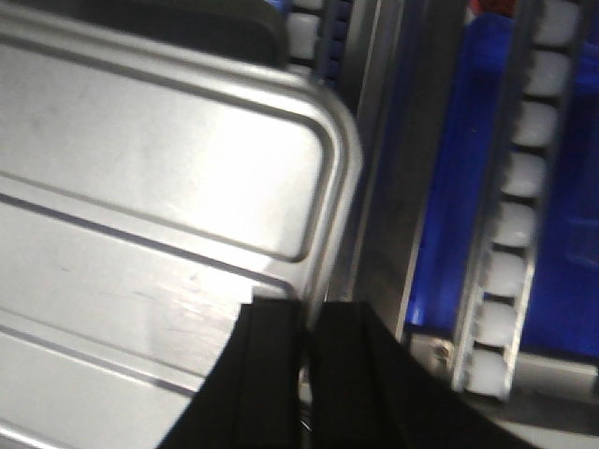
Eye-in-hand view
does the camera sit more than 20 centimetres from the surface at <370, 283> Yes.
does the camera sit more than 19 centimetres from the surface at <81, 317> No.
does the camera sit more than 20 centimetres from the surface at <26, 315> No.
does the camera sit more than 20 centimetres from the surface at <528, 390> Yes.
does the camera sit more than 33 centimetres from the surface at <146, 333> No.
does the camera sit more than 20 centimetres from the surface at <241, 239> No.
